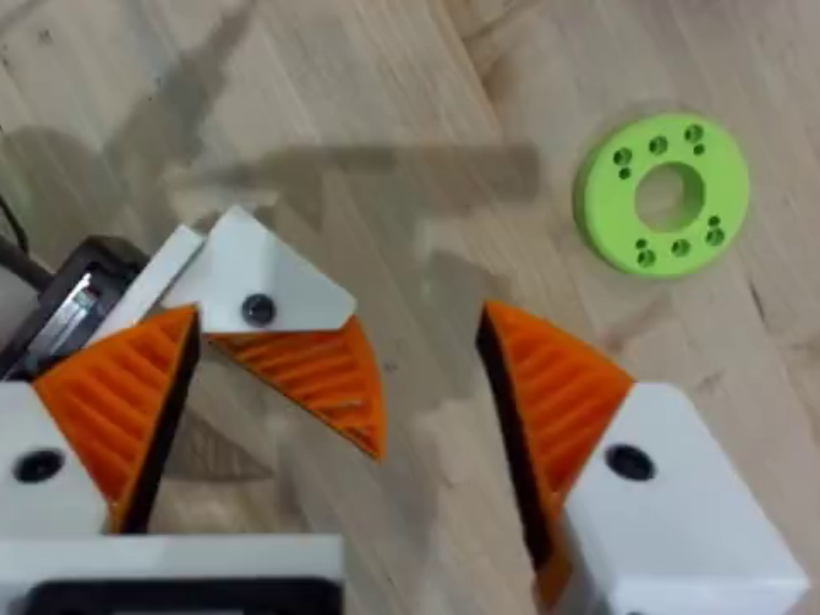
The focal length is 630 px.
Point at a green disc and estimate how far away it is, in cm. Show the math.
Pixel: (677, 139)
Edges: (576, 195), (749, 195)
Size in pixels = 749 - 576 = 173 px
Physical size ~ 9.0 cm
Depth = focal length * physical size / size in pixels = 630 * 9.0 / 173 = 32.8 cm
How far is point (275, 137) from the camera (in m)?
0.351
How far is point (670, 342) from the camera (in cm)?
37.0
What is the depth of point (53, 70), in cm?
34.6
